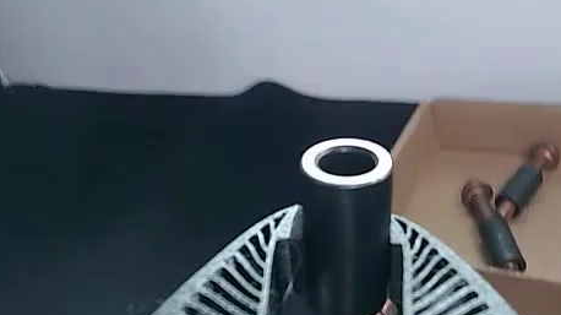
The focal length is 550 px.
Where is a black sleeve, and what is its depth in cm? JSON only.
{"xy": [344, 249], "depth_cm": 11.9}
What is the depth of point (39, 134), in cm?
56.3
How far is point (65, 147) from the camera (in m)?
0.528
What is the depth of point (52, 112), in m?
0.607
